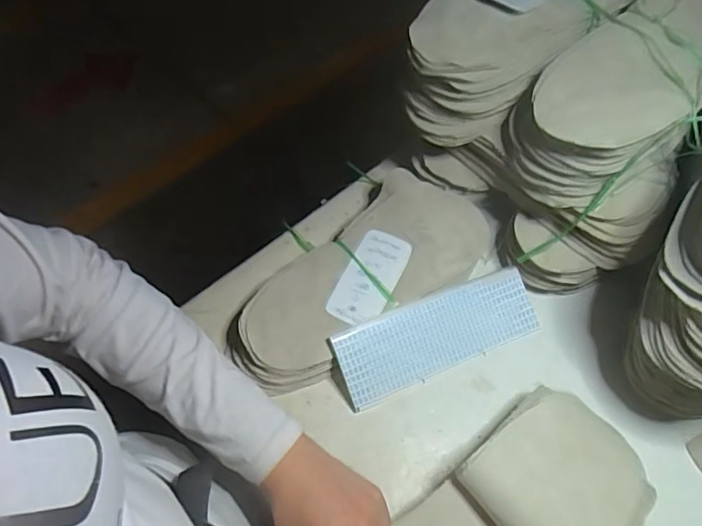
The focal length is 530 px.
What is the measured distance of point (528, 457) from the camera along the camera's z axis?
0.40 metres

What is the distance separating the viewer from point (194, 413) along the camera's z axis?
1.243 ft

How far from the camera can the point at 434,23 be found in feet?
1.56

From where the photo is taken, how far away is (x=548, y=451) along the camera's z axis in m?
0.40

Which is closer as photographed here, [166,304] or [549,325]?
[166,304]

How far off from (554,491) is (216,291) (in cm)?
36.5

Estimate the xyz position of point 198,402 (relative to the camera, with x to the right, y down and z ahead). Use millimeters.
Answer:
(-110, 101, 383)

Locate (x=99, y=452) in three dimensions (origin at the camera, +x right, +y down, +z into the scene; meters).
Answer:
(-0.101, 0.076, 0.214)

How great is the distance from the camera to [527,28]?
456 millimetres

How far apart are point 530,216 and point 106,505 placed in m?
0.45

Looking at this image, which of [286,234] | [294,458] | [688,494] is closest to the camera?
[294,458]

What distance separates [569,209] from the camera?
477 millimetres

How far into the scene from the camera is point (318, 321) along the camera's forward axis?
19.65 inches

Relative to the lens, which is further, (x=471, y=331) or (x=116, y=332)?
(x=471, y=331)

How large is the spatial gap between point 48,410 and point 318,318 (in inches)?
12.16

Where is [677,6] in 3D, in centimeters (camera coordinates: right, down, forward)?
(28.5, -22.4, 46.9)

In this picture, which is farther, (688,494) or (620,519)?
(688,494)

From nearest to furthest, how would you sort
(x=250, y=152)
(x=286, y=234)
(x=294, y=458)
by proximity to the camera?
(x=294, y=458) < (x=286, y=234) < (x=250, y=152)

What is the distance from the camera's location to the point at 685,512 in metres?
0.45

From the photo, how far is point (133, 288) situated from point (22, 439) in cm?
22.1

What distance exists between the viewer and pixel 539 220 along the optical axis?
53.4 cm

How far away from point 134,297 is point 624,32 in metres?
0.46

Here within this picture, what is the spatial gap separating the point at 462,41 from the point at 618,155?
160mm
